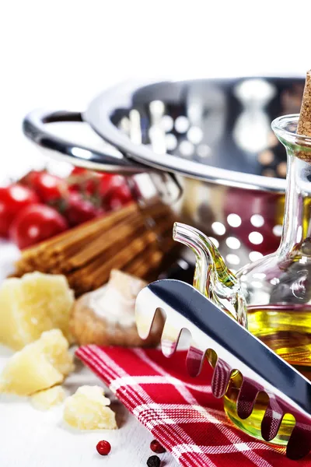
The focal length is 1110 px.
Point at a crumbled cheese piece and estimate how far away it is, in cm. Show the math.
Location: (89, 409)
Opposite edges: (65, 400), (115, 419)
Size in pixels = √((115 − 65)² + (419 − 400)²) = 53 px
Real size ≈ 3.1 cm
Distance = focal length × real size ÷ size in pixels = 1110 × 3.1 ÷ 53 = 64.9 cm
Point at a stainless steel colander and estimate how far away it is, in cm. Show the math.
Location: (196, 152)
Opposite edges: (33, 112), (284, 182)
Size in pixels = √((284 − 33)² + (182 − 112)²) = 261 px
Real size ≈ 19.1 cm
Distance = focal length × real size ÷ size in pixels = 1110 × 19.1 ÷ 261 = 81.2 cm
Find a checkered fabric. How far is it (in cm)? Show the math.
Location: (179, 409)
Opposite edges: (85, 345), (309, 465)
Size in pixels = √((309 − 85)² + (465 − 345)²) = 254 px
Real size ≈ 14.2 cm
Distance = focal length × real size ÷ size in pixels = 1110 × 14.2 ÷ 254 = 62.1 cm
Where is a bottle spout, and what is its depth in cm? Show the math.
Location: (212, 272)
Opposite edges: (177, 222), (246, 325)
Size in pixels = √((246 − 177)² + (325 − 222)²) = 124 px
Real size ≈ 6.6 cm
Distance = focal length × real size ÷ size in pixels = 1110 × 6.6 ÷ 124 = 59.1 cm
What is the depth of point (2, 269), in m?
0.821
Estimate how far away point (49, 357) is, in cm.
68.2
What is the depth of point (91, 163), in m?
0.700
